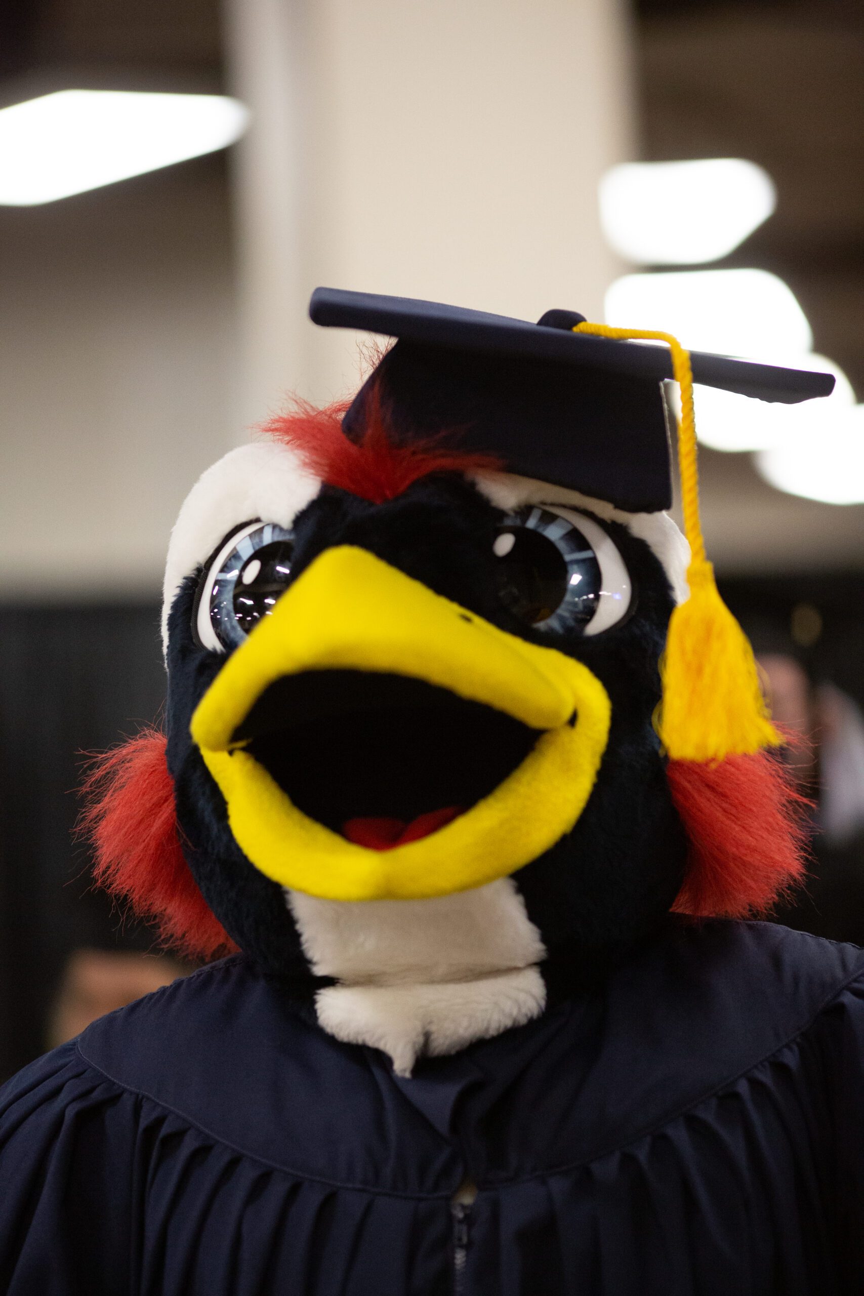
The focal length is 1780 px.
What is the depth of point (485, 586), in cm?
99.7
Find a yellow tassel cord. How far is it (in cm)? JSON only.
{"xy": [702, 622], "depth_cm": 98.3}
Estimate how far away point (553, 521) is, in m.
1.028
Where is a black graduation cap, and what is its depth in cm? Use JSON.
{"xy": [539, 389], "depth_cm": 103.6}
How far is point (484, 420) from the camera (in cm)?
102.5
